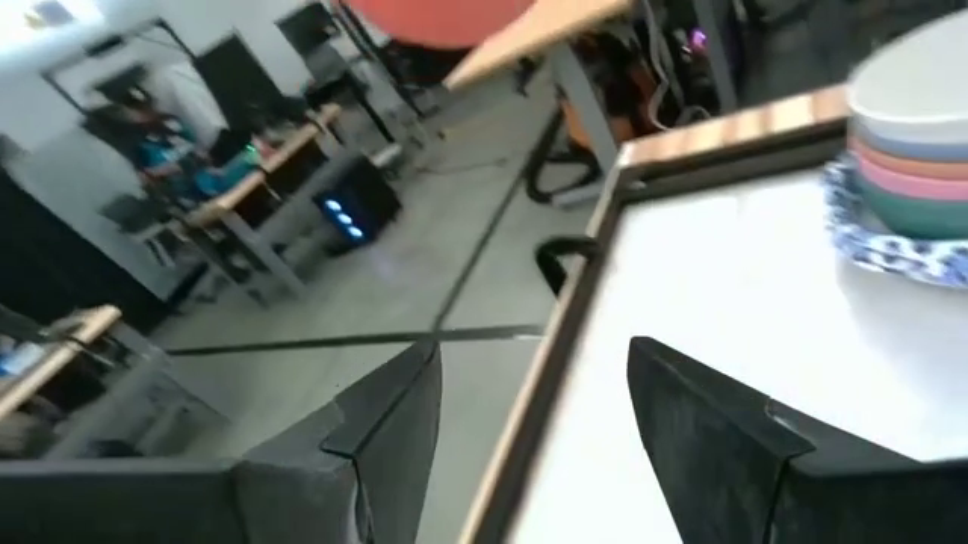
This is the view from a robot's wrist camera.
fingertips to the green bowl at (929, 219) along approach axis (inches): 9.7
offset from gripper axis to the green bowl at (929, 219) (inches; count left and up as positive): (-12.0, -1.0)
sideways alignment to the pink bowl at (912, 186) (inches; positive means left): -11.5
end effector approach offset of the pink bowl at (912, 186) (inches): 10.0
